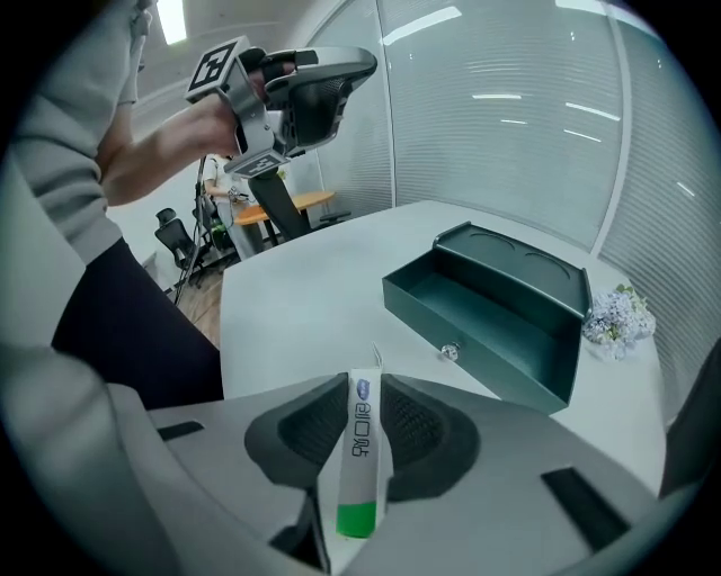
Query: Which is closer to the camera if you compare the small knob at (450,352) and the open box at (484,349)? Reply in plain English.
Result: Looking at the small knob at (450,352) and the open box at (484,349), what sits nearer the lens is the open box.
Query: i need the depth for the raised lid at (518,253)
Answer in mm. Reply in plain English.
Result: The camera sees the raised lid at (518,253) at a depth of 228 mm.
Query: Can you tell me whether pixel (390,257) or pixel (249,357) is closer to the camera? Reply in plain English.
Result: In the depth comparison of pixel (390,257) and pixel (249,357), the closer one is pixel (249,357).
Query: At what distance from the camera does pixel (397,298) appear, in mm? Reply in plain English.
Result: The range from the camera to pixel (397,298) is 229 mm.
Query: depth of pixel (432,339)
Answer in mm. Reply in plain English.
Result: The scene depth at pixel (432,339) is 205 mm.
